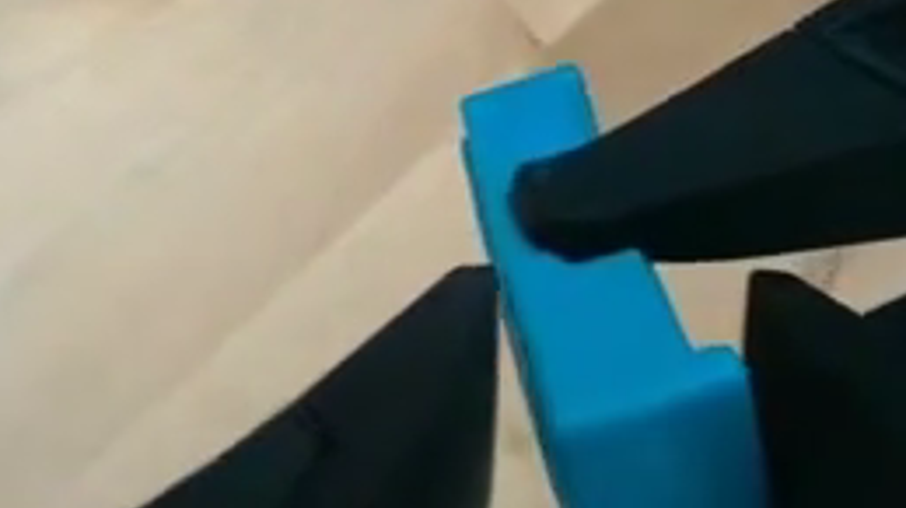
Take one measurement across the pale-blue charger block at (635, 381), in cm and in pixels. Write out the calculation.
Real span ≈ 1.6 cm
Edge pixels: (534, 412), (732, 353)
Span in the image = sqrt((732 - 534)^2 + (412 - 353)^2) = 207 px
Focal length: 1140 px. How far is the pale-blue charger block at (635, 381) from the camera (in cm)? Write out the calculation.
Distance = focal length * real span / span in the image = 1140 * 1.6 / 207 = 8.8 cm
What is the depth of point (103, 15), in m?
0.350
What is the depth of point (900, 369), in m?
0.082
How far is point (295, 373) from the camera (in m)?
0.344
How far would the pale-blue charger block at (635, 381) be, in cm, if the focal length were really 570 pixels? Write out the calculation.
Distance = focal length * real span / span in the image = 570 * 1.6 / 207 = 4.4 cm
